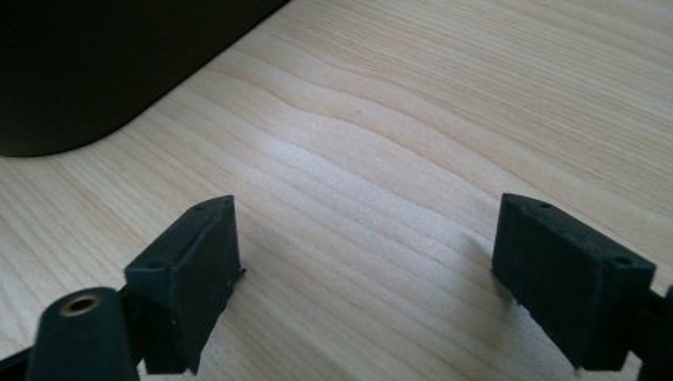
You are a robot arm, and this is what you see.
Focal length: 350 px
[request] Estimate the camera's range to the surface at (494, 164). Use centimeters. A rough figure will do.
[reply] 12 centimeters
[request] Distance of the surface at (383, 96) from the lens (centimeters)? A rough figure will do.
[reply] 14 centimeters
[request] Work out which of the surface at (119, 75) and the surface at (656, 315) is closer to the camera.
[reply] The surface at (656, 315)
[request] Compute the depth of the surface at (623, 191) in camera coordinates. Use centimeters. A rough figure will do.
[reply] 12 centimeters
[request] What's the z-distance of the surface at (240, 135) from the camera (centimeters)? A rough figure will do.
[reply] 13 centimeters
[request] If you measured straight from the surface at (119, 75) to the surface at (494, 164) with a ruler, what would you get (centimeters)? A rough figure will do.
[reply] 13 centimeters
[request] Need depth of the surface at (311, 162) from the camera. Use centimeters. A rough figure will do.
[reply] 12 centimeters
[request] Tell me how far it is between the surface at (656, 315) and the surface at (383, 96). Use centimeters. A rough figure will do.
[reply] 10 centimeters
